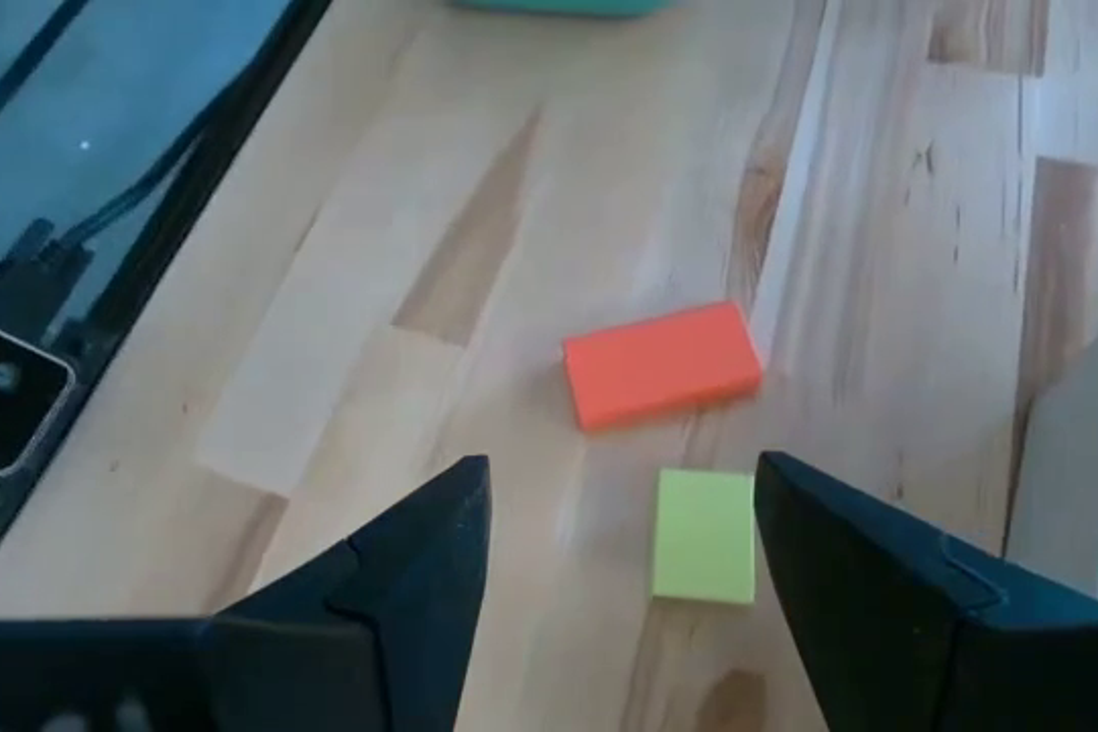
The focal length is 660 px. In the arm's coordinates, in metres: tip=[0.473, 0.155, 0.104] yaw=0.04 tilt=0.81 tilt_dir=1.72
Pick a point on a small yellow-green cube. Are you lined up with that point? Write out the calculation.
Small yellow-green cube: at (702, 533)
Spot straight below the gripper: (638, 574)
Offset right in the image ~ 0.018 m
Offset up in the image ~ 0.009 m
Image right, in the arm's axes = (cos(yaw), sin(yaw)) = (cos(0.04), sin(0.04)) = (0.999, 0.040)
Image up, in the arm's axes = (-sin(yaw), cos(yaw)) = (-0.040, 0.999)
Move = offset right * image right + offset up * image up = 0.018 * (0.999, 0.040) + 0.009 * (-0.040, 0.999) = (0.018, 0.010) m
New position = tip + move = (0.473, 0.155) + (0.018, 0.010) = (0.491, 0.165) m
Length of the move = sqrt(0.018**2 + 0.010**2) = 0.021 m
Lined up (within 0.02 m)? 0.021 >= 0.02, so no
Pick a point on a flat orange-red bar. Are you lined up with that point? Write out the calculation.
Flat orange-red bar: at (661, 367)
Spot straight below the gripper: (638, 574)
Offset right in the image ~ 0.011 m
Offset up in the image ~ 0.063 m
Image right, in the arm's axes = (cos(yaw), sin(yaw)) = (cos(0.04), sin(0.04)) = (0.999, 0.040)
Image up, in the arm's axes = (-sin(yaw), cos(yaw)) = (-0.040, 0.999)
Move = offset right * image right + offset up * image up = 0.011 * (0.999, 0.040) + 0.063 * (-0.040, 0.999) = (0.008, 0.063) m
New position = tip + move = (0.473, 0.155) + (0.008, 0.063) = (0.481, 0.218) m
Length of the move = sqrt(0.008**2 + 0.063**2) = 0.064 m
Lined up (within 0.02 m)? 0.064 >= 0.02, so no
